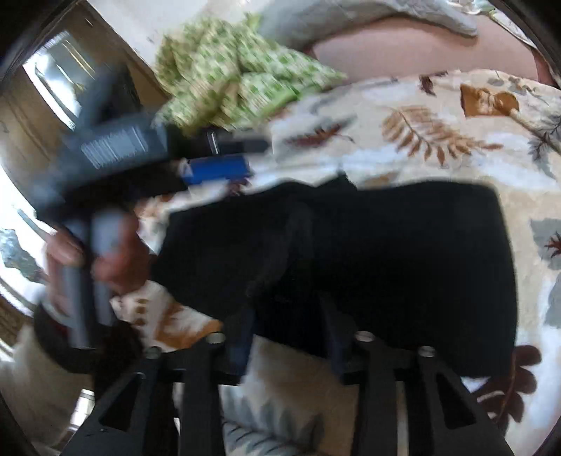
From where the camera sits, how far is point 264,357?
0.145 m

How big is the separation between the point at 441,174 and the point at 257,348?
0.226 meters

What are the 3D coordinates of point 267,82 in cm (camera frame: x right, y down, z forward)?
(-4.5, -37.9, 41.0)

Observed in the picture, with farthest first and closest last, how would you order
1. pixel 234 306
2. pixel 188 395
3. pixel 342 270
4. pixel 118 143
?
pixel 234 306 → pixel 342 270 → pixel 118 143 → pixel 188 395

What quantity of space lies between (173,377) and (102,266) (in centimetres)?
9.6

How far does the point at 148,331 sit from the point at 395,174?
0.360 m

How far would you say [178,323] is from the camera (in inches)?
8.30

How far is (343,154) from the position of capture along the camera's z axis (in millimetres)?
244

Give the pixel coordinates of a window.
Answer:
(56, 77)

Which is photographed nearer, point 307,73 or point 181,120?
point 307,73

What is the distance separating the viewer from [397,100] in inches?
10.41

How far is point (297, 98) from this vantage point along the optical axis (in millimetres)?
434

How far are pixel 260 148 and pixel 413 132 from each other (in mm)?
208

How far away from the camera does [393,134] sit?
0.225m

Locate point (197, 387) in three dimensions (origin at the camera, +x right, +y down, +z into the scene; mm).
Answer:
(-27, 45, 52)

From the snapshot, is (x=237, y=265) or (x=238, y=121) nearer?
(x=237, y=265)

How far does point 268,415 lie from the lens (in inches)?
4.59

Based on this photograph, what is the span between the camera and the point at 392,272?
121 mm

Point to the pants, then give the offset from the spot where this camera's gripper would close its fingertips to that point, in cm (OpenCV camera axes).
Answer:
[385,259], offset (6.2, -2.6, -0.4)
